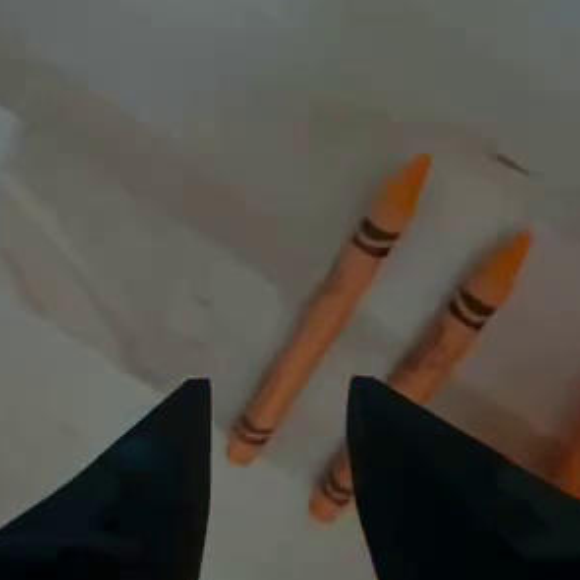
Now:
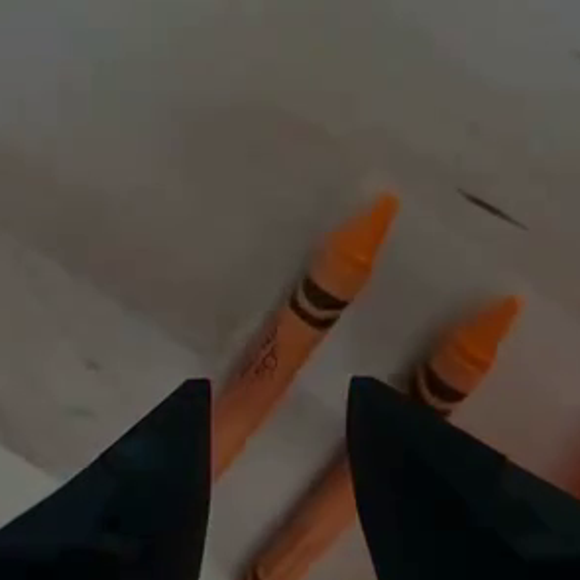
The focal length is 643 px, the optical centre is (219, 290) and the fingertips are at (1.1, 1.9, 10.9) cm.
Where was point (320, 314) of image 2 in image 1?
[376, 245]
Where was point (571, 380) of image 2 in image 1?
out of view
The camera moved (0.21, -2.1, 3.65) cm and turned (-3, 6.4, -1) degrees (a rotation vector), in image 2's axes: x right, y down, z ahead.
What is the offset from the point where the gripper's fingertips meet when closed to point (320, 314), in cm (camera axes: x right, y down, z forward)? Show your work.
Same point in image 1: (376, 245)
Lens distortion: small
With the camera's turn undone = (376, 245) rotated by (3, -6.4, 1) degrees = (303, 214)
Parallax in y = 214 - 314 = -100 px
Pixels from centre = 214 - 290 = -76 px
Depth = (focal length * move down - pixels from centre * move ahead) / parallax = (643 * (-2.1) - (-76) * 3.65) / (-100) = (-1350.3 - (-277.4)) / (-100) = -1072.9 / (-100) = 10.7 cm
Right of the camera = (x - centre x) * depth / focal length = (320 - 219) * 10.7 / 643 = 1.7 cm
Down from the camera = (y - centre y) * depth / focal length = (314 - 290) * 10.7 / 643 = 0.4 cm
From the fingertips = (right, down, depth) - fingertips = (1.7, 0.4, 10.7) - (1.1, 1.9, 10.9) = (0.6, -1.5, -0.2) cm
Is that point where the fingertips would close? maybe
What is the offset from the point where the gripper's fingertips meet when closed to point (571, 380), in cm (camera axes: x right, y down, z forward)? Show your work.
Same point in image 1: out of view, so can't triangulate
Depth by eye: about 11.2 cm
Right of the camera = (x - centre x) * depth / focal length = (571 - 219) * 11.2 / 643 = 6.1 cm
Down from the camera = (y - centre y) * depth / focal length = (380 - 290) * 11.2 / 643 = 1.6 cm
From the fingertips = (right, down, depth) - fingertips = (6.1, 1.6, 11.2) - (1.1, 1.9, 10.9) = (5.0, -0.3, 0.3) cm
Is that point where the fingertips would close? no
